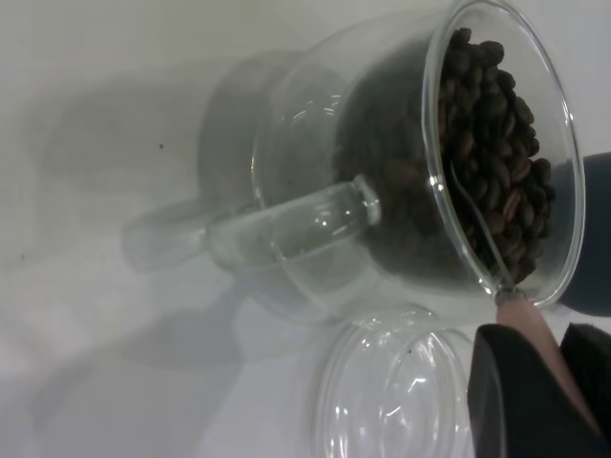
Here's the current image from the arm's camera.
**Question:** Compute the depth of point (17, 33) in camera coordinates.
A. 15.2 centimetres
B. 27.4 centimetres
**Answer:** A

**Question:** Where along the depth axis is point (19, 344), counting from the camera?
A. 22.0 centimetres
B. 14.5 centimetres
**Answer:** B

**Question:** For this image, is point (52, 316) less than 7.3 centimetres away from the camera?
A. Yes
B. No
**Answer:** B

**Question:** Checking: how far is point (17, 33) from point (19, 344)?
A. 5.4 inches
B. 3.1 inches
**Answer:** B

